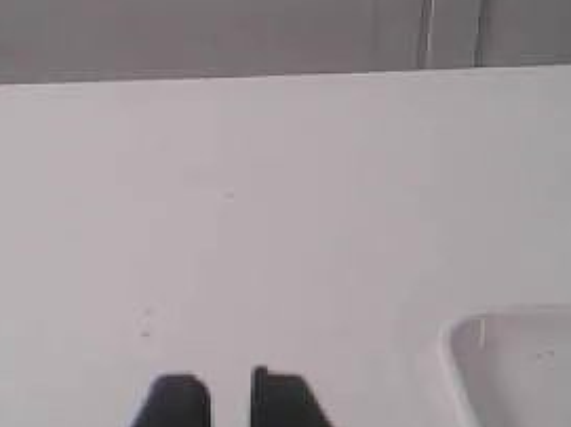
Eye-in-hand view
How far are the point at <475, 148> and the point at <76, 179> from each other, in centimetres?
21.1 cm.
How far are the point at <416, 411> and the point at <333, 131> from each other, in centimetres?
22.0 cm.
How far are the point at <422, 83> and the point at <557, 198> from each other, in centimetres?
13.9 cm.
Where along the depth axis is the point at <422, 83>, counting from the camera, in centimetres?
62.7 cm.
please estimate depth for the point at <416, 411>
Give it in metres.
0.389 m.
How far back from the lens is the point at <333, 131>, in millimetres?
573 mm.
